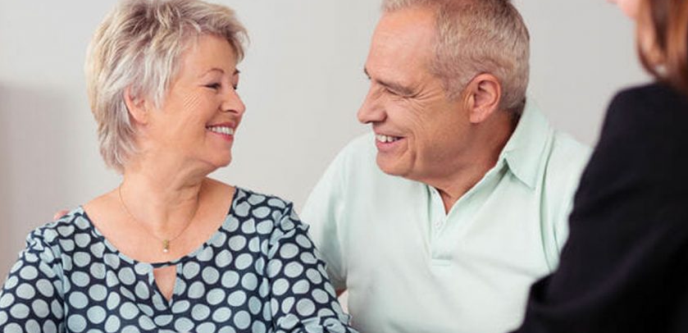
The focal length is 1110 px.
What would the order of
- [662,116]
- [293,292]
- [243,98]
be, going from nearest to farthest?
[662,116] → [293,292] → [243,98]

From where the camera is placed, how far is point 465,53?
2.22m

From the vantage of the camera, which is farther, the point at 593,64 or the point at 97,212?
the point at 593,64

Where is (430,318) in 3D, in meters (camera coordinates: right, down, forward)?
(0.17, 0.31, 2.22)

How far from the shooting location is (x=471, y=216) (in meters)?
2.23

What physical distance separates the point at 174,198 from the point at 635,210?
126 cm

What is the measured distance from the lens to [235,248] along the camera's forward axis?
84.3 inches

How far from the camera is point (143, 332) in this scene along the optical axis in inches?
79.7

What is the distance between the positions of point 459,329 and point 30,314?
2.67 ft

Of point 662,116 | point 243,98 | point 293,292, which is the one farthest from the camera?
point 243,98

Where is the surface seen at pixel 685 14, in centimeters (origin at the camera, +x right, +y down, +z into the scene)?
(33, -15, 107)

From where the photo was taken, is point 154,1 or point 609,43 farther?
point 609,43

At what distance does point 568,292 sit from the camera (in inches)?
44.5

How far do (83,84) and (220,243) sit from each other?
2.42m

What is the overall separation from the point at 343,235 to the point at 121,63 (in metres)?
0.61

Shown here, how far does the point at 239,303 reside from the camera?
210 centimetres

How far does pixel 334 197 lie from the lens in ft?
8.00

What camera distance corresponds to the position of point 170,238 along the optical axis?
84.3 inches

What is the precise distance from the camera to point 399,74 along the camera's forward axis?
2239mm

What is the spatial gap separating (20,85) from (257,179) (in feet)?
3.25

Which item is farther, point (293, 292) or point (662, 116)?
point (293, 292)

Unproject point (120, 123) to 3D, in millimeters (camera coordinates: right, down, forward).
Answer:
(-437, -84, 2185)

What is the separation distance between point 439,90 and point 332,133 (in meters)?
2.24
